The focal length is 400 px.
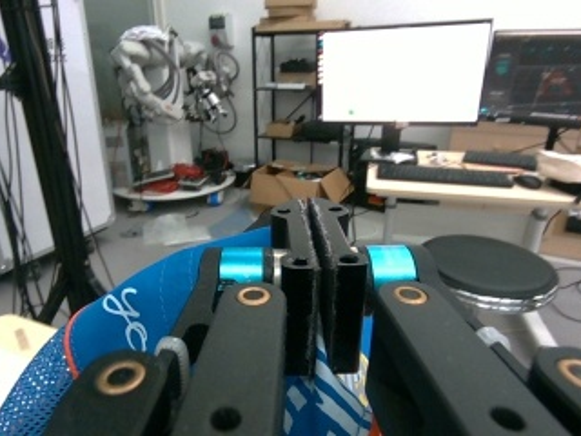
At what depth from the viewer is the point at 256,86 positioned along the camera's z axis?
3.005 metres

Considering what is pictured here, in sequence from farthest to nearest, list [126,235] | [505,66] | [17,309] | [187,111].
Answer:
[187,111] → [126,235] → [505,66] → [17,309]

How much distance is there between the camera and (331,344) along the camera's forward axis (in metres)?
0.089

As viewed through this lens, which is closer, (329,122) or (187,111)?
(329,122)

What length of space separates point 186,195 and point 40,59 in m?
1.703

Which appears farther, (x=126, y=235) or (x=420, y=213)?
(x=126, y=235)

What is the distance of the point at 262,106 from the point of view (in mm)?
3313

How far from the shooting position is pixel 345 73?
5.114 feet

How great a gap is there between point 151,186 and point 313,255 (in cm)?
298.0

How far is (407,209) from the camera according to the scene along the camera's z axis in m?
1.906

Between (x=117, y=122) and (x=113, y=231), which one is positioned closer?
(x=113, y=231)

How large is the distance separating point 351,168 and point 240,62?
1.272 meters

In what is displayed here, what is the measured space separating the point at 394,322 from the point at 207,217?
2.800 meters

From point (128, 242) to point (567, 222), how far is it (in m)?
2.521

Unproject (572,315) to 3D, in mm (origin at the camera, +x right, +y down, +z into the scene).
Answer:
(1229, 424, 1793)

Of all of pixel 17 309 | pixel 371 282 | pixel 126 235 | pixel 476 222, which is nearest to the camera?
pixel 371 282

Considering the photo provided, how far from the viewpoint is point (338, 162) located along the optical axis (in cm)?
303.9

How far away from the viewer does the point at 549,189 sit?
132.5 centimetres

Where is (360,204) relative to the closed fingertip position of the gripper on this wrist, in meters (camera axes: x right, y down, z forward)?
(0.509, -0.107, 2.840)

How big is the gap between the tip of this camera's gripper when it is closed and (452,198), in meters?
1.295

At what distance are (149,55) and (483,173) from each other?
2210 mm

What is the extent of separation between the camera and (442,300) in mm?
70

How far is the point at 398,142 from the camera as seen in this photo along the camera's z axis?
171.7cm

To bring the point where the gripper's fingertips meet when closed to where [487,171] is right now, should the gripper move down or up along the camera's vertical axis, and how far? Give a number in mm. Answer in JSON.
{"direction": "up", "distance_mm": 173}

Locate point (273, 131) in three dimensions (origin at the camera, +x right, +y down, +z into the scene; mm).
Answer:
(-141, -688, 3148)

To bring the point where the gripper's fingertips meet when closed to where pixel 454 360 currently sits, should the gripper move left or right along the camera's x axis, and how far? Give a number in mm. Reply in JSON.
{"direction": "right", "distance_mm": 21}

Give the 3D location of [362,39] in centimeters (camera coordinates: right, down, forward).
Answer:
(26.8, -67.3, 149.8)
